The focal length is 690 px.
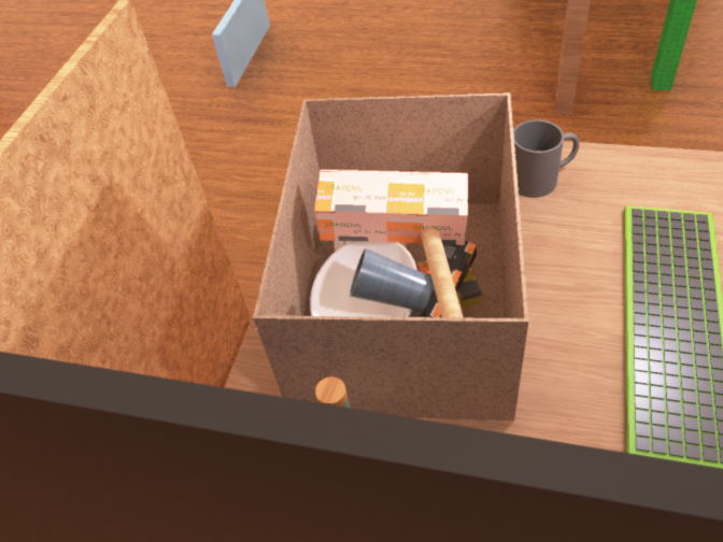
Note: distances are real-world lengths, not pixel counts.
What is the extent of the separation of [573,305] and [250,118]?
1794mm

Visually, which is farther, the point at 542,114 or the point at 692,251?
the point at 542,114

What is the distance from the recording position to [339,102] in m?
1.015

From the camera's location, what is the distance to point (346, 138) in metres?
1.065

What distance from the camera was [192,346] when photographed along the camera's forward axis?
1.619 m

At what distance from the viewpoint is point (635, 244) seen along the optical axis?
1.041 m

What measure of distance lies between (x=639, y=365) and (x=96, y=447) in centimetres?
75.9

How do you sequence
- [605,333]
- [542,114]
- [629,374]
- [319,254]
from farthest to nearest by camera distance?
1. [542,114]
2. [319,254]
3. [605,333]
4. [629,374]

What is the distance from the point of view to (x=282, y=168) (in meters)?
2.332

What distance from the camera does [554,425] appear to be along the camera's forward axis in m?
0.885

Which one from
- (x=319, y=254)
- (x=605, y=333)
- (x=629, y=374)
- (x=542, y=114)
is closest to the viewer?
(x=629, y=374)

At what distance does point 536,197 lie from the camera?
1.149 meters

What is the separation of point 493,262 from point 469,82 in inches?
64.35

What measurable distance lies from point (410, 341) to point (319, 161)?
43.7cm

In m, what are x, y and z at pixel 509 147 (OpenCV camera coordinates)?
(0.202, -0.168, 0.940)

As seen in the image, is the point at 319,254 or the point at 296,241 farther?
the point at 319,254

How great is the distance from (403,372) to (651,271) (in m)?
0.430

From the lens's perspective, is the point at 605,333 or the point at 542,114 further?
the point at 542,114

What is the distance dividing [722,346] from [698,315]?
5.4 cm

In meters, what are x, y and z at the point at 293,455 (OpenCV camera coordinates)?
(-0.028, 0.077, 0.287)

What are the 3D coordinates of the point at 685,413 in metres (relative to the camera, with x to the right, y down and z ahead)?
(0.404, 0.178, 0.859)

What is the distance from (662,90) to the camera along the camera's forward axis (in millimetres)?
2393

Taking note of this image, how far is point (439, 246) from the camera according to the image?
0.901 meters
